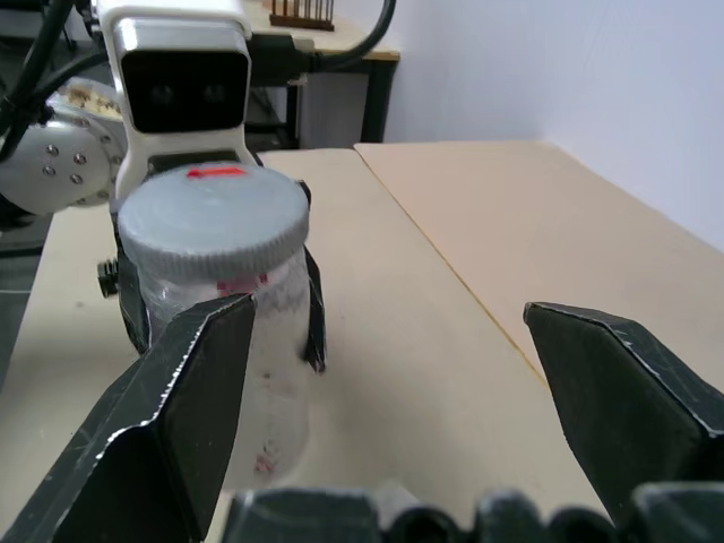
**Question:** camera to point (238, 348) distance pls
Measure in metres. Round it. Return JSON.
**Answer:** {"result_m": 0.09}

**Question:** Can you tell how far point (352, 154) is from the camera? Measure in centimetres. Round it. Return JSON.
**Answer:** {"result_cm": 68}

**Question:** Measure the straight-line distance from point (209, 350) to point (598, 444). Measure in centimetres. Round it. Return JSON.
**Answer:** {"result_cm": 7}

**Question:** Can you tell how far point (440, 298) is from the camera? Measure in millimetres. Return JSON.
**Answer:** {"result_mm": 424}

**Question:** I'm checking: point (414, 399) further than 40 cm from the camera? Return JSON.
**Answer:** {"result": false}

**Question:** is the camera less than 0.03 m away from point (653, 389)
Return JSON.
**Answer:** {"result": false}

